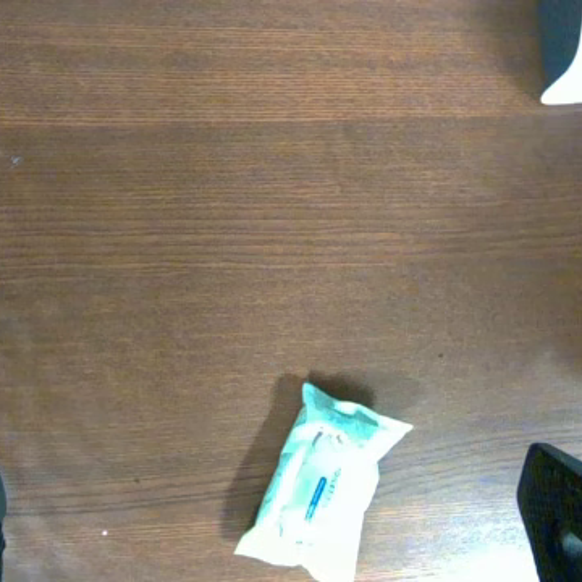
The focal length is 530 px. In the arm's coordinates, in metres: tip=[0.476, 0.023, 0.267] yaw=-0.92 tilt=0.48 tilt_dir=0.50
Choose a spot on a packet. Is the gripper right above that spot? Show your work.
Packet: pixel (304, 534)
Where the gripper would land: (233, 345)
Error right in the picture ≈ 0.047 m
Error up in the picture ≈ -0.123 m
Picture right, in the arm's axes = (cos(yaw), sin(yaw)) = (cos(-0.92), sin(-0.92)) = (0.606, -0.796)
Picture up, in the arm's axes = (-sin(yaw), cos(yaw)) = (0.796, 0.606)
Move = error right × picture right + error up × picture up = 0.047 × (0.606, -0.796) + (-0.123) × (0.796, 0.606) = (-0.069, -0.112) m
New position = tip + move = (0.476, 0.023) + (-0.069, -0.112) = (0.407, -0.089) m
Length of the move = √((-0.069)² + (-0.112)²) = 0.132 m
Lined up (within 0.02 m)? 0.132 ≥ 0.02, so no
